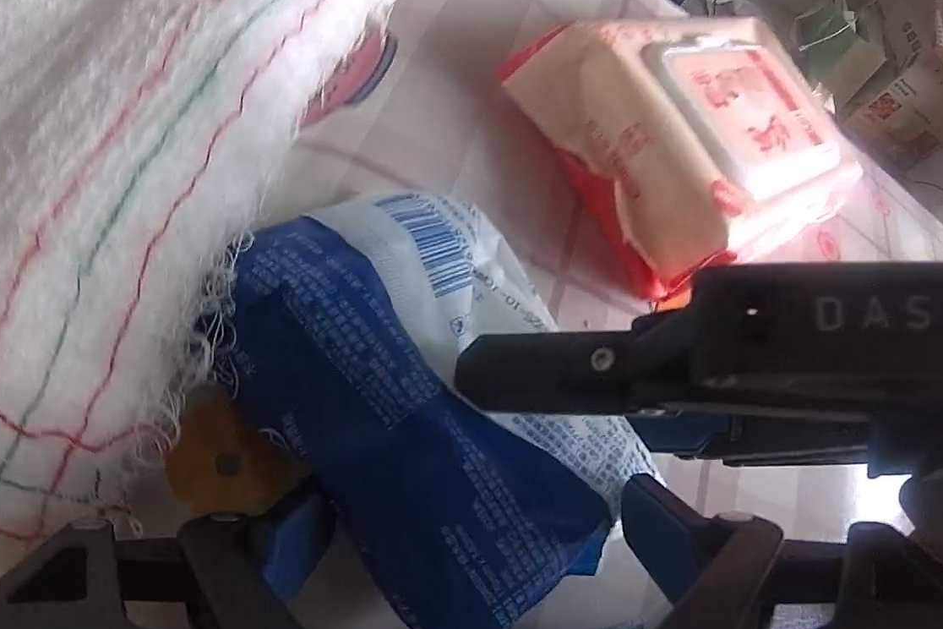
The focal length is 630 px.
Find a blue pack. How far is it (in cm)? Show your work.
Location: (407, 402)
Edges: (292, 220), (564, 578)
Span in pixels = √((564 − 292)² + (578 − 220)²) = 450 px
Actual span ≈ 10.9 cm
Depth = focal length × actual span / span in pixels = 630 × 10.9 / 450 = 15.3 cm
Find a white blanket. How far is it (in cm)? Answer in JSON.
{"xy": [78, 166], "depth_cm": 11.3}
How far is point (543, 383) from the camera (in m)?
0.135
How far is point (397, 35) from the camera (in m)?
0.243
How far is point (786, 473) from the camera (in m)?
0.254
